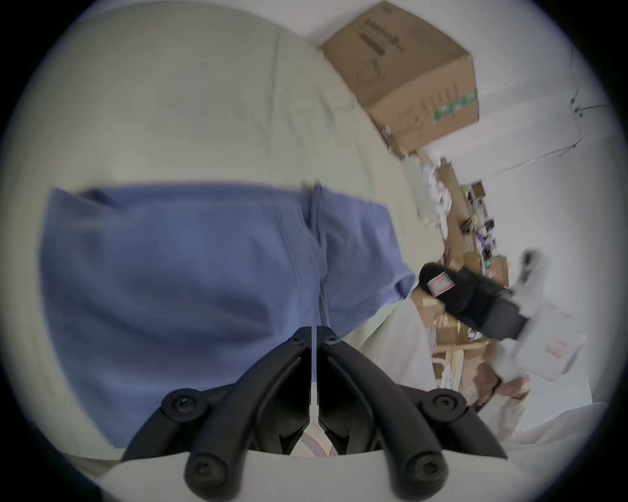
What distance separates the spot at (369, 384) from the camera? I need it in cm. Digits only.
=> 5.5
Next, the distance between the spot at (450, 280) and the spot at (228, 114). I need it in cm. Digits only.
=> 27.7
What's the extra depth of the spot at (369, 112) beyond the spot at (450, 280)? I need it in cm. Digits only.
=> 39.1
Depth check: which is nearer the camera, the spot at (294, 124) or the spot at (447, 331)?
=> spot at (294, 124)
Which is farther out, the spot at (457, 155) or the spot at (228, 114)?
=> spot at (457, 155)
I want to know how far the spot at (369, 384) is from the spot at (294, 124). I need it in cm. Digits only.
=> 27.2
